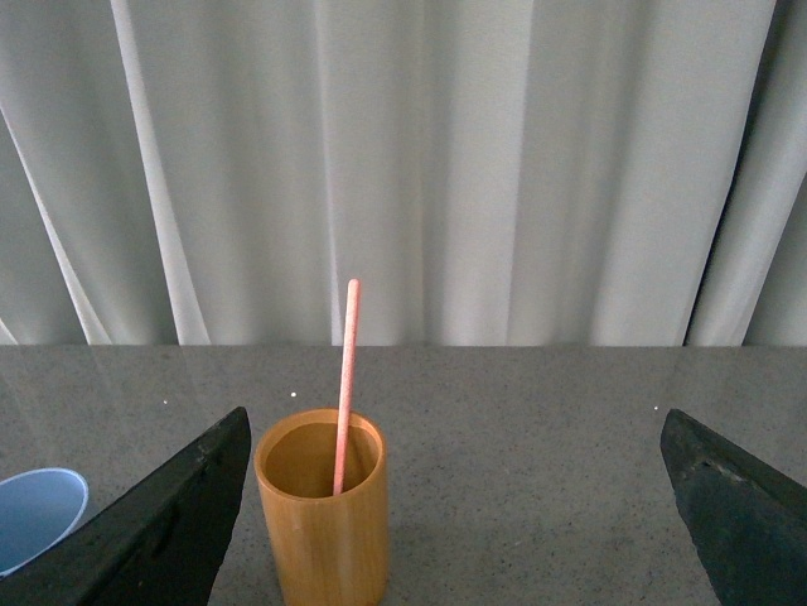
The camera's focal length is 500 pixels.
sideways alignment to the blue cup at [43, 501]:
248 mm to the left
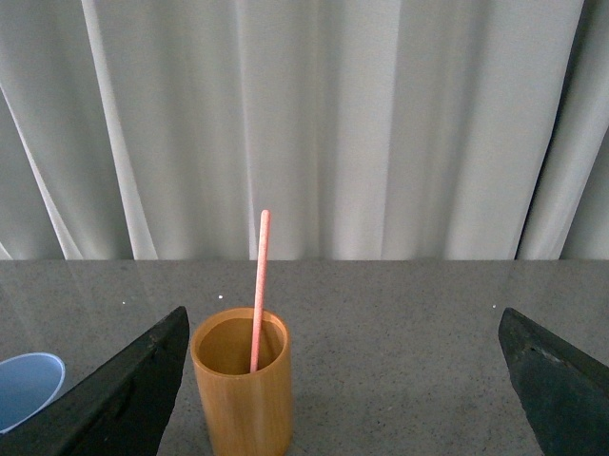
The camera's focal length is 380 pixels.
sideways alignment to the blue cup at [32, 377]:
249 mm to the left
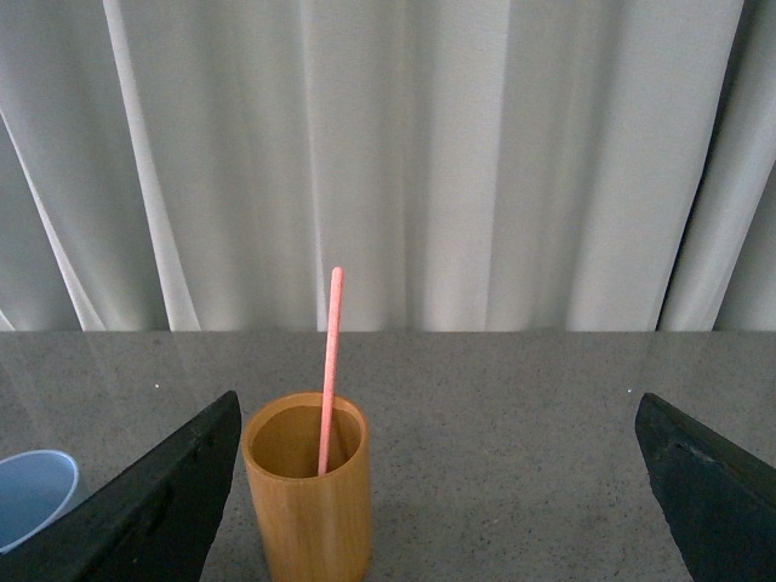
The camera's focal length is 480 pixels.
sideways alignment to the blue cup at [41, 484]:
247 mm to the left
